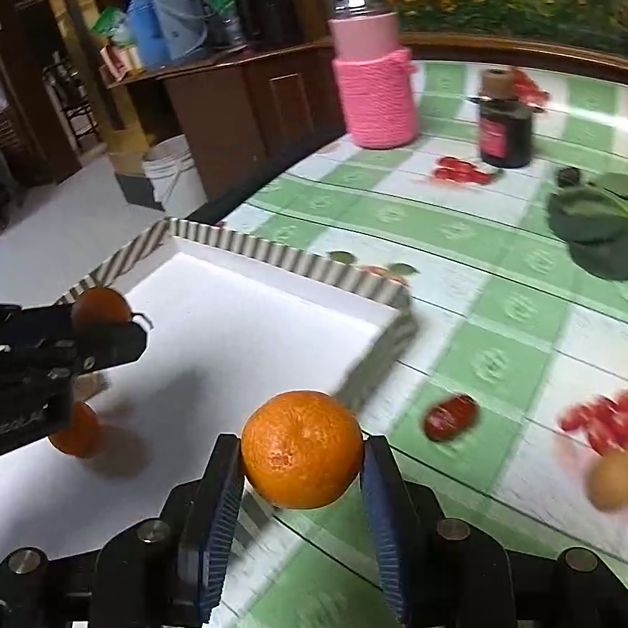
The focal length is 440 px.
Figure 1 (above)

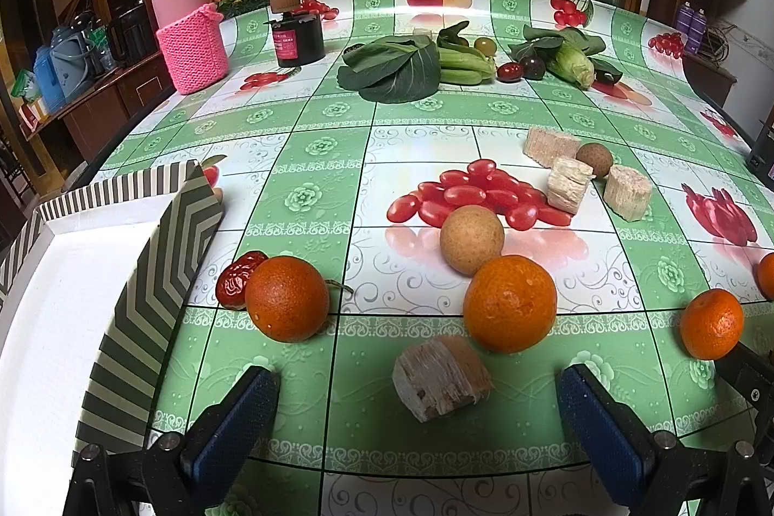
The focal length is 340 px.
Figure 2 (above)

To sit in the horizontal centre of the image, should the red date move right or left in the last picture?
right
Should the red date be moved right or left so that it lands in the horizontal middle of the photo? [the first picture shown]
left
